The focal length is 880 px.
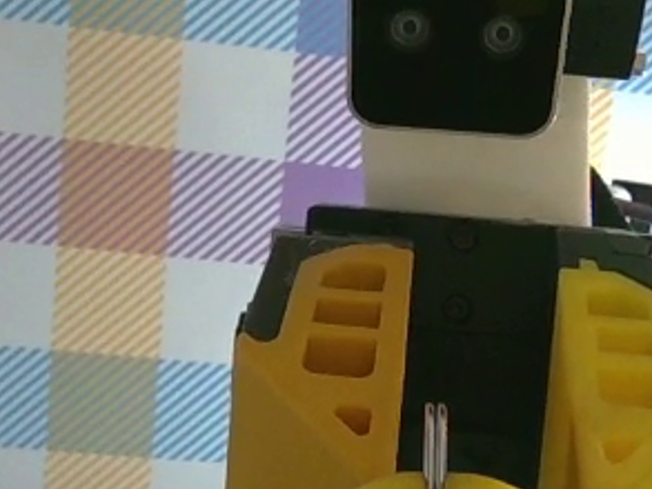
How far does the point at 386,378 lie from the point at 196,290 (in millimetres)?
625

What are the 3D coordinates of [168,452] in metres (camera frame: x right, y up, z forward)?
(-0.131, -0.175, 0.769)

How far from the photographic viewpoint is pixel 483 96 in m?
0.174

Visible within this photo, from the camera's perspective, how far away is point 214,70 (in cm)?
70.3

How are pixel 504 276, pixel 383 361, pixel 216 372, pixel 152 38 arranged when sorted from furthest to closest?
1. pixel 216 372
2. pixel 152 38
3. pixel 504 276
4. pixel 383 361

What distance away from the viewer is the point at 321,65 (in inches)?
27.59

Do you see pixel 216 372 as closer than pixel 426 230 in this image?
No

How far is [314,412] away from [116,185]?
24.81 inches

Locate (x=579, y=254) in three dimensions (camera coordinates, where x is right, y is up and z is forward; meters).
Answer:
(0.049, -0.002, 0.163)

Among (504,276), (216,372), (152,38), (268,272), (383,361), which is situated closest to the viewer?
(383,361)

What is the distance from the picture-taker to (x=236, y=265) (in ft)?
2.415

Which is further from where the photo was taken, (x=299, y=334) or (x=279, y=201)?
(x=279, y=201)

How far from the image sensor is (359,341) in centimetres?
13.5

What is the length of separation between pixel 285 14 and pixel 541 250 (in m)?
0.556

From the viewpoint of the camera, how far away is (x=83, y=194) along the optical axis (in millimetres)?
726

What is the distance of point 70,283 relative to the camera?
29.18 inches

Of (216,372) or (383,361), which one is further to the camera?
(216,372)

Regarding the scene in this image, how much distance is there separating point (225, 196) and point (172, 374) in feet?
0.517

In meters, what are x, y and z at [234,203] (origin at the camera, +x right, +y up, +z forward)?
(-0.072, 0.034, 0.725)

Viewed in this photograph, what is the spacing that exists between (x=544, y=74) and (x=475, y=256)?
0.129ft

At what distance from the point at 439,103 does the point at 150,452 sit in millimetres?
650

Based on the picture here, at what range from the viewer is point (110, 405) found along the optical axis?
762 mm

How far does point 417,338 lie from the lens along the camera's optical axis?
0.181 meters
